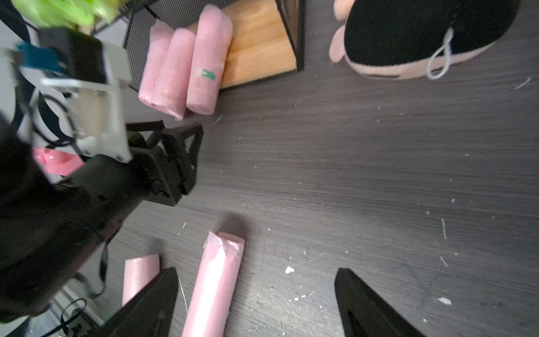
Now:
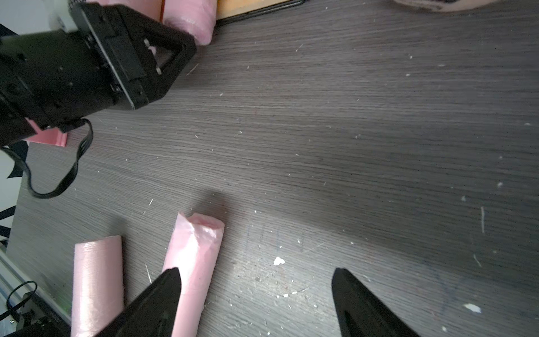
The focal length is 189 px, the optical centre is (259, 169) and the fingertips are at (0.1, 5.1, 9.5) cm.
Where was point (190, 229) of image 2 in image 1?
[219, 242]
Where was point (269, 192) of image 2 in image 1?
[279, 213]
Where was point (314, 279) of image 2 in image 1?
[319, 283]
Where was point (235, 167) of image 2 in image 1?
[252, 194]
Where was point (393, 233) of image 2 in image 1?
[377, 242]
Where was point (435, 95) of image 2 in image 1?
[399, 135]
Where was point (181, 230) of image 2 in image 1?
[212, 244]
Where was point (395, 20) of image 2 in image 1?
[366, 83]
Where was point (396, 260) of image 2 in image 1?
[382, 264]
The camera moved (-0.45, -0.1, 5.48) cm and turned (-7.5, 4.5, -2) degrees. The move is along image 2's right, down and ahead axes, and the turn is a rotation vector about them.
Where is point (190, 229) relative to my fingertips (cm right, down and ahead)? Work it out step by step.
Same point in image 1: (219, 242)
Lens distortion: small, but non-square pixels can throw off triangulation
Estimated depth ≈ 17.0 cm
Right of the camera ≈ -6.2 cm
Down from the camera ≈ 5.0 cm
Offset = (right, down, depth) − fingertips = (-6.2, 5.0, 17.0) − (0.1, 5.1, 9.5) = (-6.3, -0.1, 7.5) cm
Between the fingers? no
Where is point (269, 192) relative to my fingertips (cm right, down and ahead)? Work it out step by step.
Same point in image 1: (279, 213)
Lens distortion: small
Corrected for the turn = (279, 213) rotated by (7.5, -4.5, 2) degrees = (263, 188)
Shift in x = 263 − 269 = -6 px, too small to triangulate
Estimated depth ≈ 18.9 cm
Right of the camera ≈ 1.0 cm
Down from the camera ≈ 2.1 cm
Offset = (right, down, depth) − fingertips = (1.0, 2.1, 18.9) − (0.1, 5.1, 9.5) = (0.9, -3.0, 9.4) cm
Between the fingers? no
